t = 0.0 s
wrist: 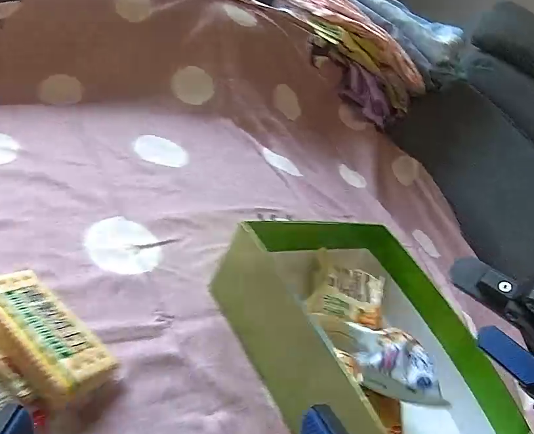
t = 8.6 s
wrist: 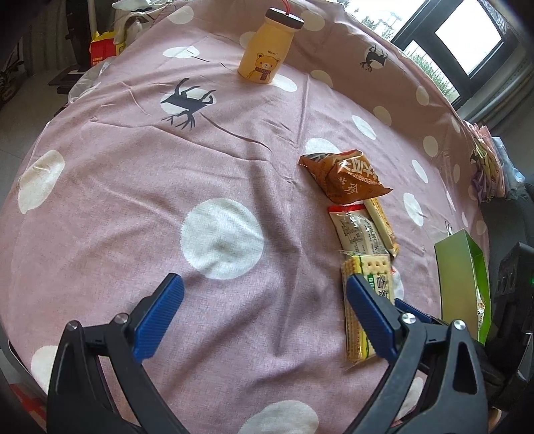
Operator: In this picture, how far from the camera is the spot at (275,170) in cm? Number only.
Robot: 21
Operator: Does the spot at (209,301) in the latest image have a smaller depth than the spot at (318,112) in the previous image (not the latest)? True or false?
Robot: true
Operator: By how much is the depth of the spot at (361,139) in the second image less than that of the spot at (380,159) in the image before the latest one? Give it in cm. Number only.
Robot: 48
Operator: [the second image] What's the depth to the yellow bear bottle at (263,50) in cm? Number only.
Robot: 24
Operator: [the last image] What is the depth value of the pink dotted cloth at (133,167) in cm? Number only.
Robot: 15
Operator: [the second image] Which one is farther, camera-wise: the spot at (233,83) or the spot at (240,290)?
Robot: spot at (233,83)
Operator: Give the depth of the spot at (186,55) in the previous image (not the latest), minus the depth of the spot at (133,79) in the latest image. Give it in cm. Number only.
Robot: 42
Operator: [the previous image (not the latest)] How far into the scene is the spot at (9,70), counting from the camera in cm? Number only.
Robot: 45
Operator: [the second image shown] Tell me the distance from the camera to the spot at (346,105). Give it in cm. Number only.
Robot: 38
